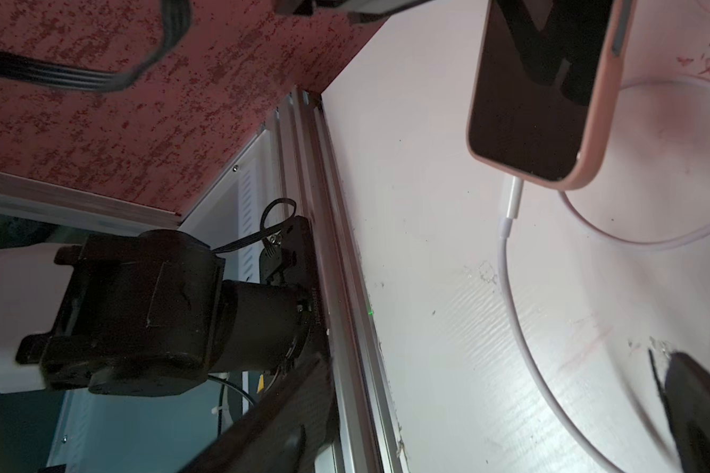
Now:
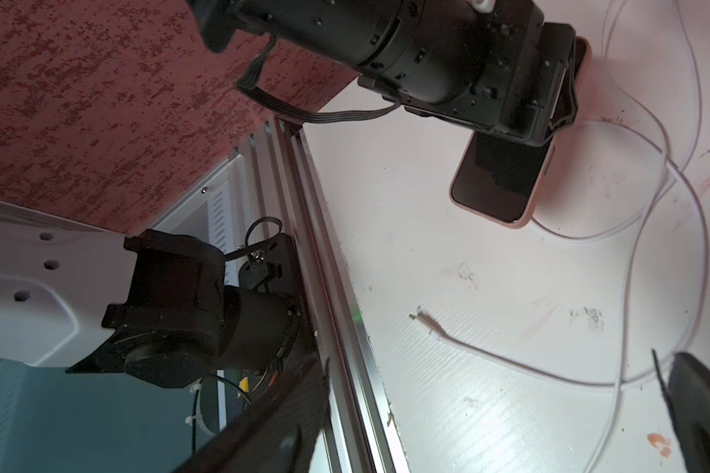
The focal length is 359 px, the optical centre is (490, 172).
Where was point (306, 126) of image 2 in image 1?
[324, 94]
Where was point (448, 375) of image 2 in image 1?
[467, 404]
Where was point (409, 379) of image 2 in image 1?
[423, 401]
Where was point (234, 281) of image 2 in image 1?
[258, 266]
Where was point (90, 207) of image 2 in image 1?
[137, 187]
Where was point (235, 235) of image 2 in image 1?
[258, 216]
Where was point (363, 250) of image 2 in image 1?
[377, 238]
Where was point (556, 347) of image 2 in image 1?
[608, 390]
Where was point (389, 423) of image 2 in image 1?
[400, 451]
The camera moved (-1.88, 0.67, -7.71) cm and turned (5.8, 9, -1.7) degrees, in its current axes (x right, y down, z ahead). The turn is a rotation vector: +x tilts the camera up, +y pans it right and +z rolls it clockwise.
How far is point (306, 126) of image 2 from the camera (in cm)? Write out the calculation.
Same point in image 1: (324, 94)
Lens distortion: small
Without the rotation = (324, 94) rotated by (-5.8, -9, 1.7) degrees = (256, 120)
Disparity in x = 256 - 306 = -50 px
Pixels from centre = 256 - 490 = -234 px
Depth = (focal length · move right - pixels from centre · move ahead) / disparity = (359 · (-1.88) - (-234) · (-7.71)) / (-50) = (-674.92 - 1804.14) / (-50) = -2479.06 / (-50) = 49.6 cm
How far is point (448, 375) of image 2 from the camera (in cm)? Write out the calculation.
Same point in image 1: (467, 404)
Lens distortion: small, but non-square pixels can throw off triangulation
Depth ≈ 27.5 cm
